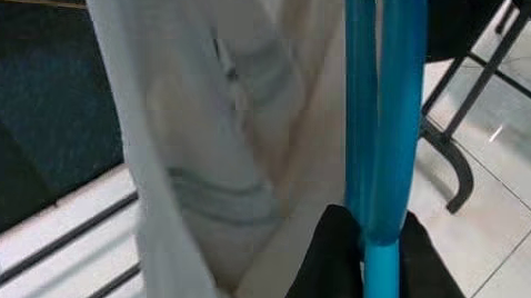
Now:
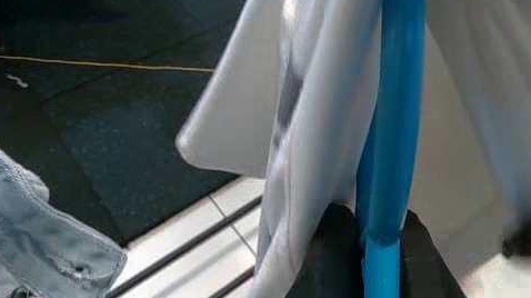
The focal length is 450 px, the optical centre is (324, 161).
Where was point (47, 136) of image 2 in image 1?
out of view
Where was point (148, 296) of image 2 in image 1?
[79, 256]
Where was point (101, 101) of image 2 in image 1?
[20, 42]
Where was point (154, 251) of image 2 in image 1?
[86, 209]
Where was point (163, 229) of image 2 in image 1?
[96, 185]
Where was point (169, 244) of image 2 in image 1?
[102, 201]
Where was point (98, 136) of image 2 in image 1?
[17, 81]
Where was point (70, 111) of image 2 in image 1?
out of view
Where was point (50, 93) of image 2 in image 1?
out of view
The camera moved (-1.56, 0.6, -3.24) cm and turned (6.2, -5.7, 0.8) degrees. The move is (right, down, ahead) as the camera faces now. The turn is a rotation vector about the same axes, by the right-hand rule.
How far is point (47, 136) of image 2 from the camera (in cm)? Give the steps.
Match in image 1: out of view, so can't triangulate
Depth ~ 92.1 cm
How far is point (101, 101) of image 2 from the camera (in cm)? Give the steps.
Match in image 1: (20, 42)
Lens distortion: small
With the camera's turn undone = (20, 42) rotated by (-6.2, 5.7, -0.8) degrees = (86, 102)
Shift in x = 86 - 101 = -15 px
Pixels from centre = 86 - 324 = -238 px
Depth = (focal length * move right - pixels from centre * move ahead) / shift = (450 * (-1.56) - (-238) * (-3.24)) / (-15) = (-702 - 771.12) / (-15) = -1473.12 / (-15) = 98.2 cm
